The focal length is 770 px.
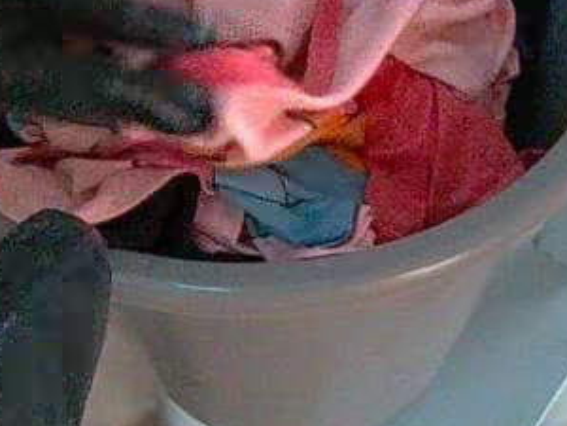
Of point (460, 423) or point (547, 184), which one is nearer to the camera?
point (547, 184)

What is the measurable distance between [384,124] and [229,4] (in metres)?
0.084

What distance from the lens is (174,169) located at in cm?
27.4

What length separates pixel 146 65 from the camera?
0.839 ft

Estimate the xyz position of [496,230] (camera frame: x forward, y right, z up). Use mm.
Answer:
(262, 73, -6)

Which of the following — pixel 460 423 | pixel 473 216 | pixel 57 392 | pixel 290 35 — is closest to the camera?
pixel 57 392

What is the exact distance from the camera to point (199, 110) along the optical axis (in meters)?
0.255

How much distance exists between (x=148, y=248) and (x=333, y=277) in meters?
0.070

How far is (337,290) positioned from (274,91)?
3.10 inches

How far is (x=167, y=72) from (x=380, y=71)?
4.34 inches

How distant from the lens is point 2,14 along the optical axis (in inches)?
9.64

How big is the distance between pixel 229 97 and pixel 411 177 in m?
0.087

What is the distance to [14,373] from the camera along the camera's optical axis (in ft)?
0.242

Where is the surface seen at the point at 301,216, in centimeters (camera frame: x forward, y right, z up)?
(28.0, 0.7, -0.1)

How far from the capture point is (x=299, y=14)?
13.26 inches

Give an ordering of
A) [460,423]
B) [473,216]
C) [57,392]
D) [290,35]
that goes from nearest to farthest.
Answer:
1. [57,392]
2. [473,216]
3. [290,35]
4. [460,423]

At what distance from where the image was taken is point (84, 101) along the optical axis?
0.807 feet

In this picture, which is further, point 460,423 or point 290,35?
point 460,423

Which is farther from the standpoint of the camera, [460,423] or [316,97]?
[460,423]

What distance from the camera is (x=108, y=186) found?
26.8 centimetres

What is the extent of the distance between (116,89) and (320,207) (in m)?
0.086

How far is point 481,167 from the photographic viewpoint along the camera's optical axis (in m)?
0.320

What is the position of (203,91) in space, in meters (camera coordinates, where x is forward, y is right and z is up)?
(0.258, -0.027, 0.041)
